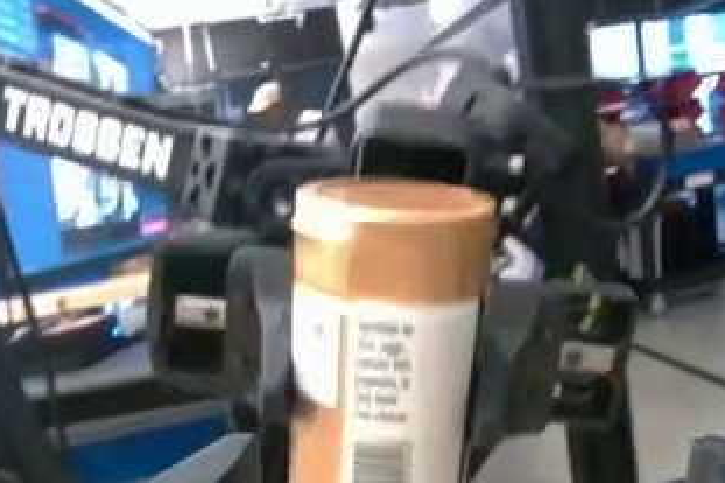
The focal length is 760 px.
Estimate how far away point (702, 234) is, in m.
4.801
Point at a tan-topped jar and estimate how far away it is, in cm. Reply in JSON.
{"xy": [392, 236], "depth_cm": 19.8}
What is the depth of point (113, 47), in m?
1.232
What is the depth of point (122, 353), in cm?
103.9
